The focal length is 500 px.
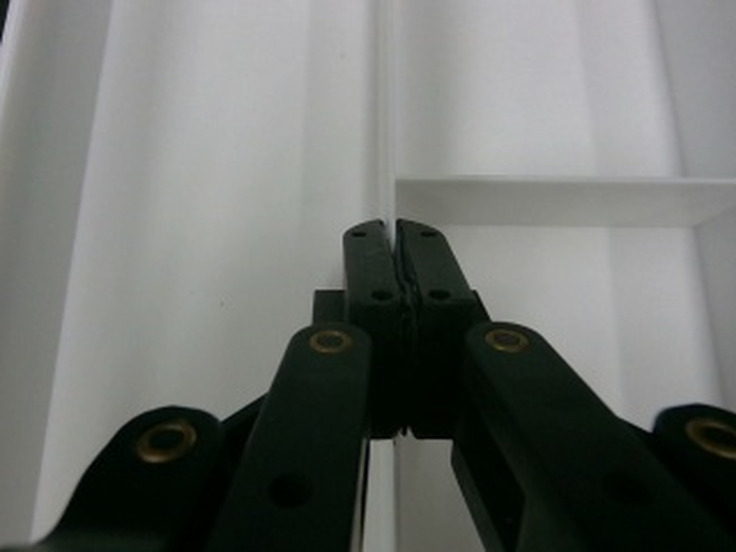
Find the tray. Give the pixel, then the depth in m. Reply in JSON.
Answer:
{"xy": [157, 231], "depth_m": 0.187}

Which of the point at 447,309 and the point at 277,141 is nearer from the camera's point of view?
the point at 447,309

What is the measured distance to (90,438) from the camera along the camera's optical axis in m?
0.167

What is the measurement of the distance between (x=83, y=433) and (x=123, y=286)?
0.052 metres

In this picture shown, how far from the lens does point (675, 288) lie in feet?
0.611

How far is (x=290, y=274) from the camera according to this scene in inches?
7.21

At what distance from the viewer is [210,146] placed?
19.5 centimetres

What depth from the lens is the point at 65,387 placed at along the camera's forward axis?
171mm

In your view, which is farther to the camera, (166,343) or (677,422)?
(166,343)

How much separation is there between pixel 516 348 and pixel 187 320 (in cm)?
13.5

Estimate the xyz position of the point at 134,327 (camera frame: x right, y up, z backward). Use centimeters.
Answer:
(-8.4, -1.9, -17.8)

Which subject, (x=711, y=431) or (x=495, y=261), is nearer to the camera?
(x=711, y=431)

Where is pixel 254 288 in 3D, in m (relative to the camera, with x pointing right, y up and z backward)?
(-0.042, -0.005, -0.182)

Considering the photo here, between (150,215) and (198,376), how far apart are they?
0.064m

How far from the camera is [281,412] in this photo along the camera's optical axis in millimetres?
64

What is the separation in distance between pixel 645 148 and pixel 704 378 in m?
0.089

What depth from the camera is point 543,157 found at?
0.645 ft

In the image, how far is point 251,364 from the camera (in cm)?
17.5
